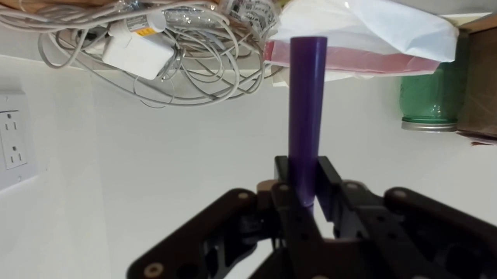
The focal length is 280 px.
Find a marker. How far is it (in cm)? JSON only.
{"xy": [308, 104], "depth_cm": 13.9}
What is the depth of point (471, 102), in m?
0.476
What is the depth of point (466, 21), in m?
0.337
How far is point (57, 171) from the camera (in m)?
0.437
